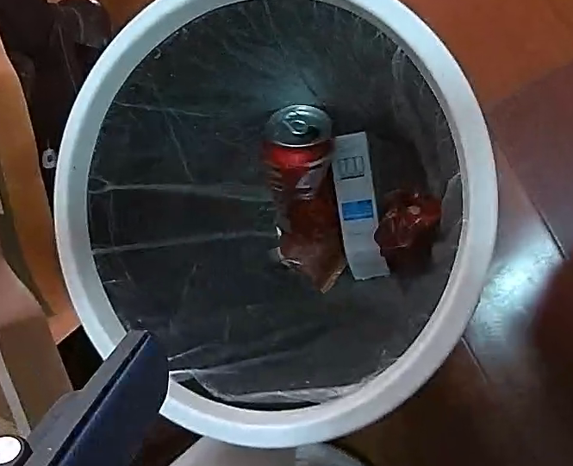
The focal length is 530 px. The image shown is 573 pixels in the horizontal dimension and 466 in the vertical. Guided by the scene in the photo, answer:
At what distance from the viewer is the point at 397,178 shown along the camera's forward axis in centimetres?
46.1

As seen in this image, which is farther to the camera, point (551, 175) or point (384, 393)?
point (551, 175)

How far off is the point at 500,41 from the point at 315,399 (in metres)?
0.39

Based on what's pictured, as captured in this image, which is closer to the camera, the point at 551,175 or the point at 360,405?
the point at 360,405

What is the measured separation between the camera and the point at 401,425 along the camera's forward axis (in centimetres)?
51.1

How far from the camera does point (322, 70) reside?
368mm

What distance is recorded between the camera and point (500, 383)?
0.48m

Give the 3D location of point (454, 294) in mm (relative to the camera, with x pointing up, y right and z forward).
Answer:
(-28, 73, 225)

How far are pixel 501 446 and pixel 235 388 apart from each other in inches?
12.90

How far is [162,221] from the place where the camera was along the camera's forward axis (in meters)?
0.38

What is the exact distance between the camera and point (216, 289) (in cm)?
40.5

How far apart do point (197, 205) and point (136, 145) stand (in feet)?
0.30

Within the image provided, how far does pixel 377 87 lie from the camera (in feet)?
1.20

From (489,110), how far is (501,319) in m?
0.20

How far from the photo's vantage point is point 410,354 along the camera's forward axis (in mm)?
235

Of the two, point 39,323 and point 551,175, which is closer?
point 39,323

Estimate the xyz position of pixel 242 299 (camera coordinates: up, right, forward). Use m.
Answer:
(-0.052, -0.036, 0.422)
